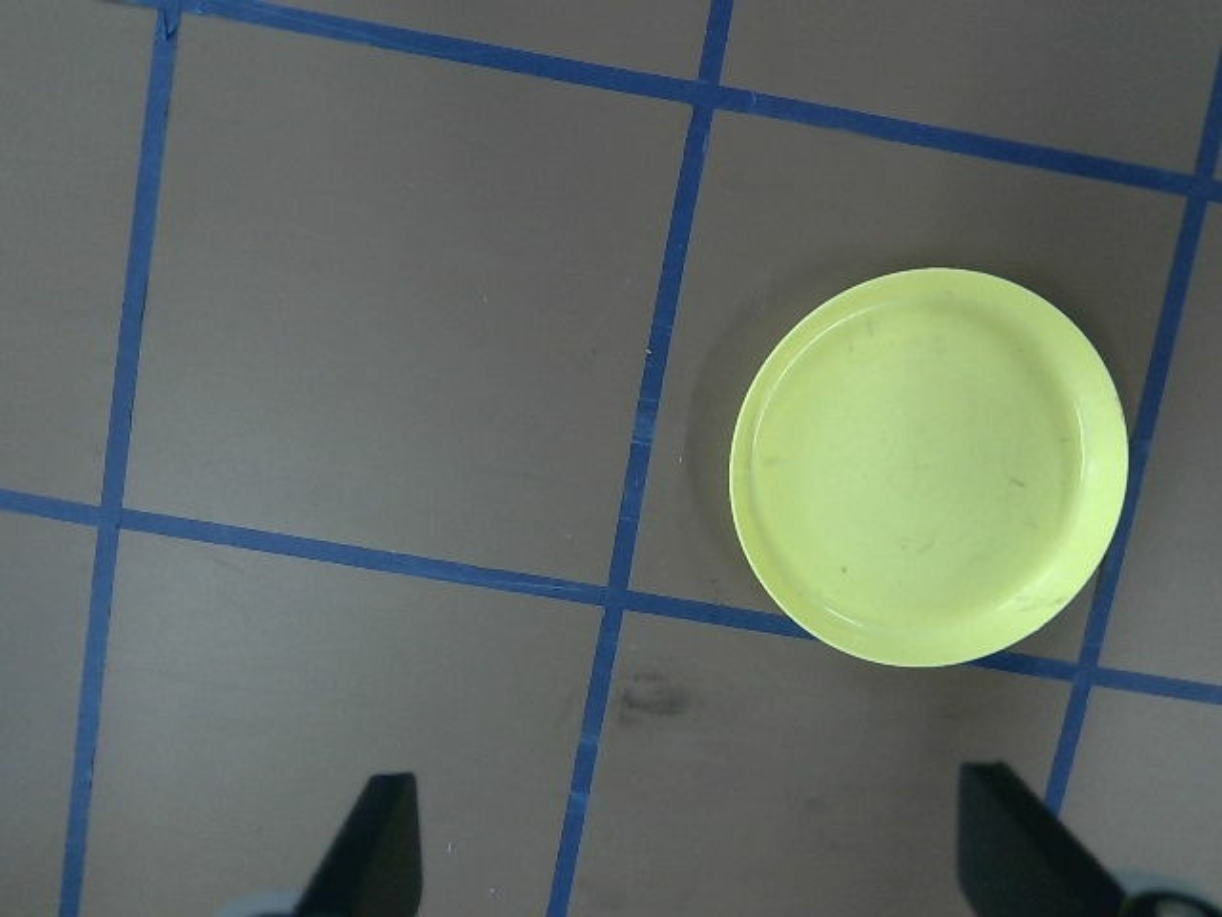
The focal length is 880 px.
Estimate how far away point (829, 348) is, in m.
0.41
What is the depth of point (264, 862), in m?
0.44
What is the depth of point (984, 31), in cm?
39.3
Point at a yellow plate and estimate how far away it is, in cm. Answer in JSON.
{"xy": [930, 449], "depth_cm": 41.3}
